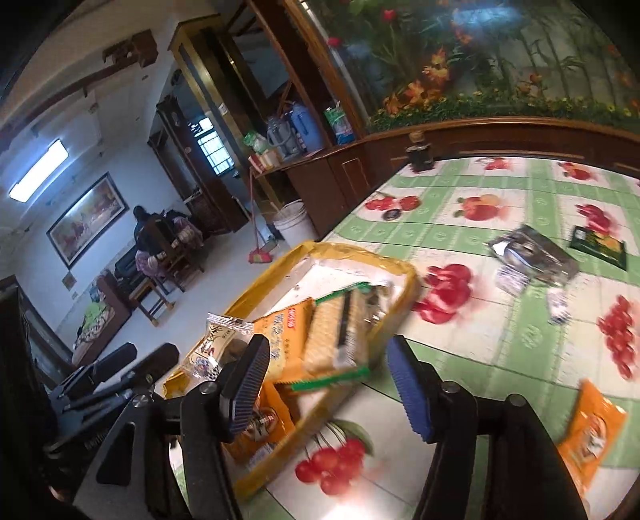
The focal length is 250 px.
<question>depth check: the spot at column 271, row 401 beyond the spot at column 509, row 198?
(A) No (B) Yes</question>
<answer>A</answer>
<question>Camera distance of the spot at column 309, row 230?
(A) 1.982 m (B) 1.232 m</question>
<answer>A</answer>
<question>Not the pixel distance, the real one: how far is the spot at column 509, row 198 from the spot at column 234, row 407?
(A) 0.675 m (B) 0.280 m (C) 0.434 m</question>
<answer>C</answer>
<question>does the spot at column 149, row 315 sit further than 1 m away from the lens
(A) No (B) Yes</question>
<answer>B</answer>
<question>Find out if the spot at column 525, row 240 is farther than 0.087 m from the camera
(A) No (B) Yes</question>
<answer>B</answer>
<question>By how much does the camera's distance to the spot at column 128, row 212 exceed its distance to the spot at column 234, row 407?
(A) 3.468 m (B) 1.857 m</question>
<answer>A</answer>
